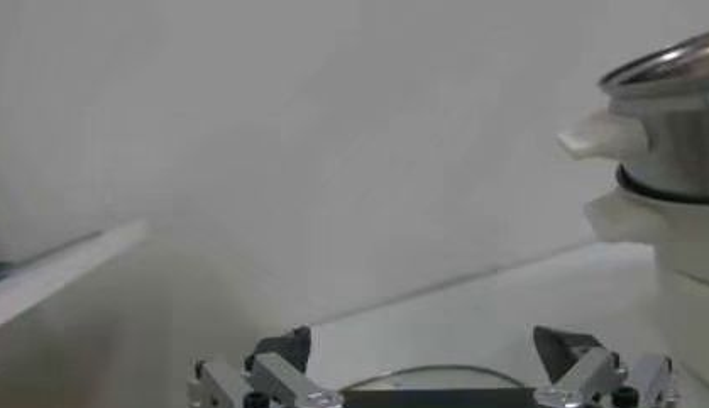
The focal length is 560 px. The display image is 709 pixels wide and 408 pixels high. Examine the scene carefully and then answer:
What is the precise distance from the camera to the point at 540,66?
0.650m

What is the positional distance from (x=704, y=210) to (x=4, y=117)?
805 mm

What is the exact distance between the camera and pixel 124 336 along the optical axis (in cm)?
79.8

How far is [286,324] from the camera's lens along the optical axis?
763 mm

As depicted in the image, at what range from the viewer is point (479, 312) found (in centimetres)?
60.9

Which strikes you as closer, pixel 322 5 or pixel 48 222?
pixel 322 5

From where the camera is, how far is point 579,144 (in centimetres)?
34.7

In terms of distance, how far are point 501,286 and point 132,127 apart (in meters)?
0.506

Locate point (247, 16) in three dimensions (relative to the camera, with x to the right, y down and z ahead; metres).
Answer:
(-0.128, -0.228, 0.685)

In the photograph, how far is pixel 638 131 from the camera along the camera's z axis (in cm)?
32.4

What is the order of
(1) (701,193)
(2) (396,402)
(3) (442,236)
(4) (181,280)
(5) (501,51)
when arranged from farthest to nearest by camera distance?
(4) (181,280), (3) (442,236), (5) (501,51), (1) (701,193), (2) (396,402)

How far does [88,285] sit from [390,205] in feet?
1.418

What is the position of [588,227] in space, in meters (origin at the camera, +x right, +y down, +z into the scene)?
(0.294, 0.030, 0.679)

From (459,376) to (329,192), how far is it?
1.010ft

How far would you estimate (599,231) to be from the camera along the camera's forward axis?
36.8cm

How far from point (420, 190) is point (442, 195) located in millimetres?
29

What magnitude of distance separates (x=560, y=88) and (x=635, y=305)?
0.911 ft

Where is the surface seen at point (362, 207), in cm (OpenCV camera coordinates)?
(1.2, 0.4, 71.5)

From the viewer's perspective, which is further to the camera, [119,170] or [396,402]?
[119,170]

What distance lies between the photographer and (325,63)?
68.4 cm

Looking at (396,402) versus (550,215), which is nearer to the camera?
(396,402)

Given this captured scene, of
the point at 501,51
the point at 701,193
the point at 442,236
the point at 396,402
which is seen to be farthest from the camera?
the point at 442,236

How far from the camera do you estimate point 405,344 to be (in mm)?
600
